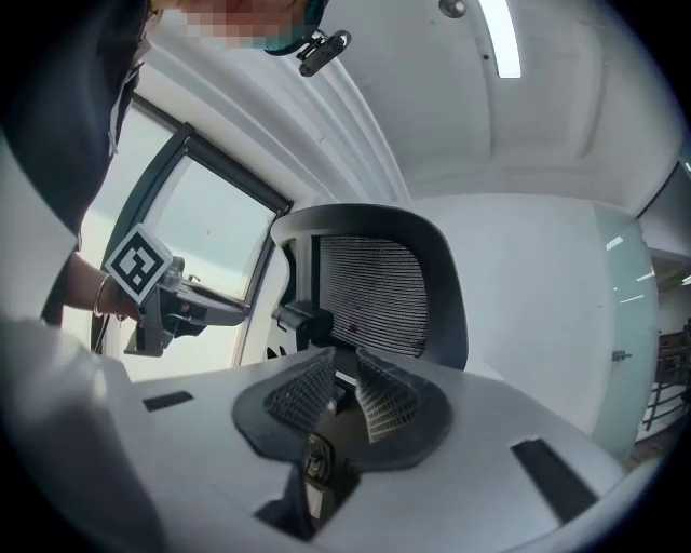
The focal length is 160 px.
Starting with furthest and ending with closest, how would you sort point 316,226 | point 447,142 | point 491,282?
point 447,142 > point 491,282 > point 316,226

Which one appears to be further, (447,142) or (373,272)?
(447,142)

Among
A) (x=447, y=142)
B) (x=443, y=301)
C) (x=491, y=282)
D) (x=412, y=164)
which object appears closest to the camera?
(x=443, y=301)

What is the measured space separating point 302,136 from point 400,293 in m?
1.221

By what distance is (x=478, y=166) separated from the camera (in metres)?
1.458

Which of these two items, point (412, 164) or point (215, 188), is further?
point (412, 164)

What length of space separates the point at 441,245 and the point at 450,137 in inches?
94.32

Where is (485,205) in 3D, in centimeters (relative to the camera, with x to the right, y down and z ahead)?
(142.0, -68.9, 129.4)

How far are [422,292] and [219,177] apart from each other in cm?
130.4

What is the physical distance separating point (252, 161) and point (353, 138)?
2.202 ft

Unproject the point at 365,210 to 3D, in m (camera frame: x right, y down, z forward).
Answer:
(0.017, -0.056, 0.137)

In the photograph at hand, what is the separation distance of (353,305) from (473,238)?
1.658 m

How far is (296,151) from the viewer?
3.031 feet

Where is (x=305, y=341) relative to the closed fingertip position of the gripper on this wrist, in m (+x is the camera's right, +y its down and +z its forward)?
(-0.039, 0.024, 0.065)

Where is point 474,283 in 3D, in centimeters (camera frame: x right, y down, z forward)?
(108.8, 8.9, 117.2)

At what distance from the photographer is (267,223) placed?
114.2 cm

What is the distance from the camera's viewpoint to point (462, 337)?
132mm

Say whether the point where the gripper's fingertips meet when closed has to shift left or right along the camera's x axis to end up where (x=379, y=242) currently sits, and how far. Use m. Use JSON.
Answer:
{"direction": "right", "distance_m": 0.040}

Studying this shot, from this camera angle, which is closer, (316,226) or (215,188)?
(316,226)

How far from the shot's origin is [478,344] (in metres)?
1.007

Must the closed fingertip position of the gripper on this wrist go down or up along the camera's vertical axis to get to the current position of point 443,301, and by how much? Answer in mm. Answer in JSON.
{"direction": "up", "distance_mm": 25}

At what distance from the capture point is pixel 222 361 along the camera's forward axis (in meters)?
0.907

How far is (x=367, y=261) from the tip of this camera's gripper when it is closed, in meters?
0.092

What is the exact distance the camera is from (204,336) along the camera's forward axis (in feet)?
2.697

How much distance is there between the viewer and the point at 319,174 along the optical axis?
1.094m

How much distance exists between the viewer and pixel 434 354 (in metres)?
0.138

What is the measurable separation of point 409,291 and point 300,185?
1.117m
